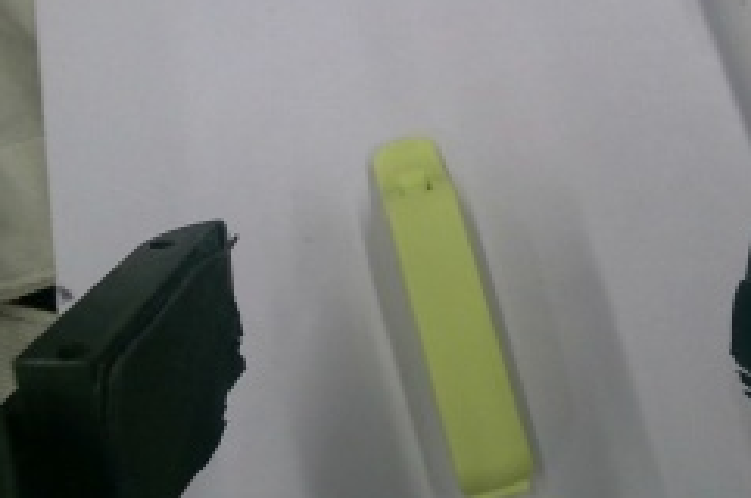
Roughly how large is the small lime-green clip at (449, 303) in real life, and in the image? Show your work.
True span ≈ 6.6 cm
Endpoints: (406, 142), (502, 496)
Apparent span = √((502 - 406)² + (496 - 142)²) = 367 px
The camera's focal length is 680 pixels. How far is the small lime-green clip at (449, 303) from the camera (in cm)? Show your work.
Distance = focal length × true span / apparent span = 680 × 6.6 / 367 = 12.2 cm
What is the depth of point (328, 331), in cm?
12.9
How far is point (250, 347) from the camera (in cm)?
12.8
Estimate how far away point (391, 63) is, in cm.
14.1
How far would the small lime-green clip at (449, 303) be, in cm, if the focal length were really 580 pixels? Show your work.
Distance = focal length × true span / apparent span = 580 × 6.6 / 367 = 10.4 cm
